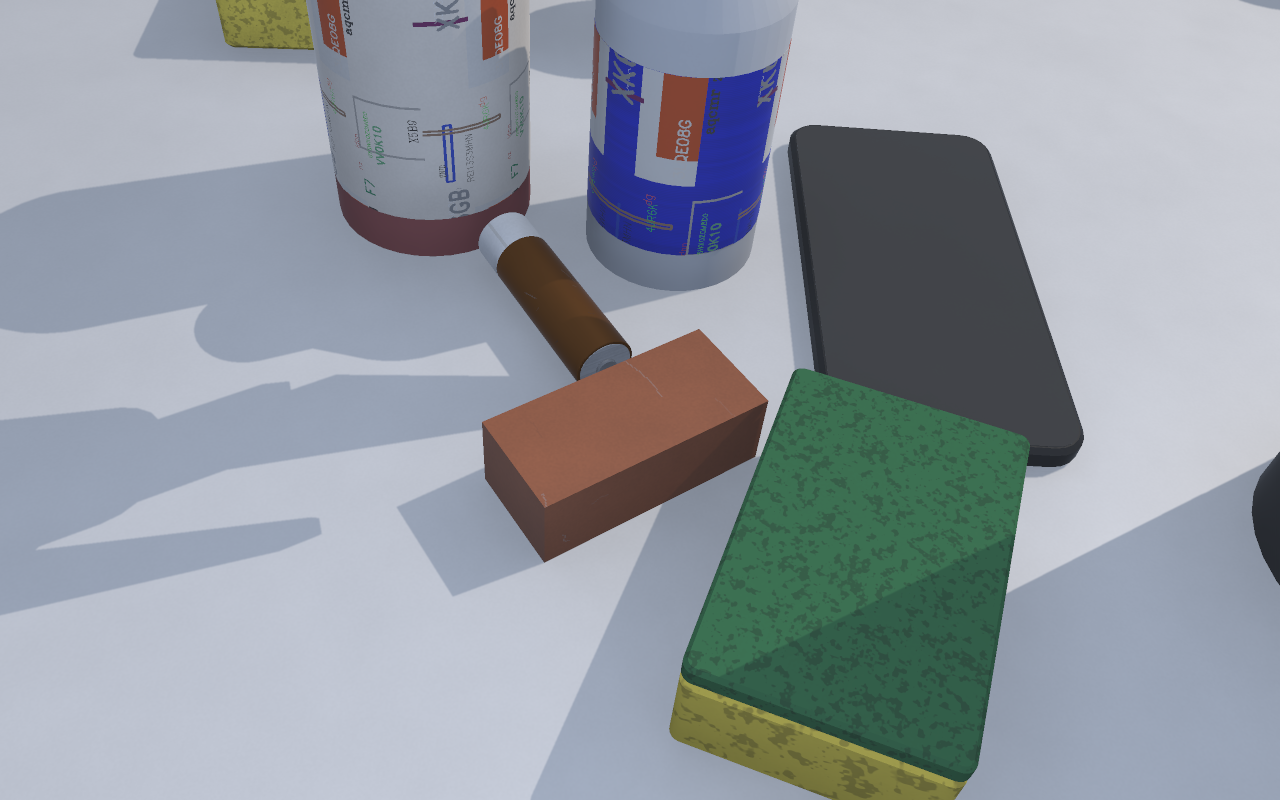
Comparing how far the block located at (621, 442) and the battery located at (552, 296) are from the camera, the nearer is the block.
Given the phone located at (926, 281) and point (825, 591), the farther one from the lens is the phone located at (926, 281).
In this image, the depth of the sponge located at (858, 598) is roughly 0.238 m.
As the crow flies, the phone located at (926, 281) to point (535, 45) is 0.196 m.
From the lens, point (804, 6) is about 0.483 m away.
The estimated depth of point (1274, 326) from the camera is 0.361 m.
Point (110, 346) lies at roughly 0.319 m from the camera.
